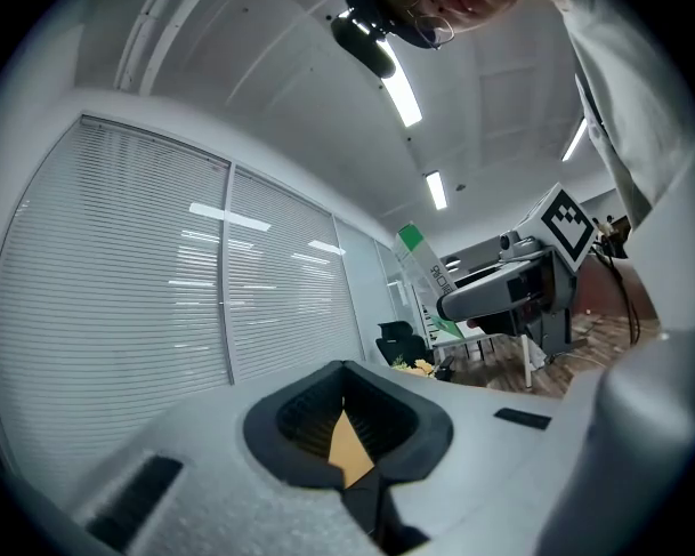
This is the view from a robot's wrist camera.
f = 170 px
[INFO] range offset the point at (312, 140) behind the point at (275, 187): 654 millimeters
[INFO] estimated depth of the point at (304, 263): 1191 millimeters
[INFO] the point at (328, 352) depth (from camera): 1116 millimeters
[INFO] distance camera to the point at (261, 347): 760 millimeters
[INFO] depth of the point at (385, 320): 2023 millimeters
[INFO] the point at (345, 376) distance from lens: 95 millimeters
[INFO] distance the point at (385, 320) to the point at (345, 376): 2032 millimeters
